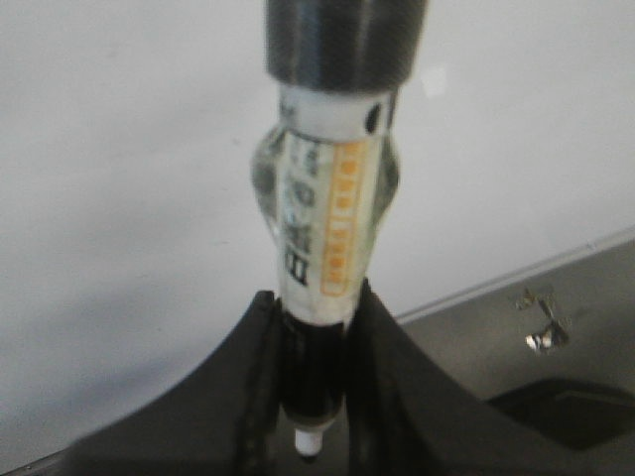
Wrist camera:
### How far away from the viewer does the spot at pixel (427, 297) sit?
0.39 meters

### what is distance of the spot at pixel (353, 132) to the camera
0.07 meters

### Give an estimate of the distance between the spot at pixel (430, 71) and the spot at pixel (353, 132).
0.17 meters

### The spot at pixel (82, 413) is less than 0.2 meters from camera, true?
no

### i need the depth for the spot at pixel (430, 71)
0.23 meters

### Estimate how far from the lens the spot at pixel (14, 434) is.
0.34 meters

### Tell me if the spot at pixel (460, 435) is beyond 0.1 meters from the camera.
no

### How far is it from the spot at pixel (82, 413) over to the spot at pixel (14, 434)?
0.05 meters

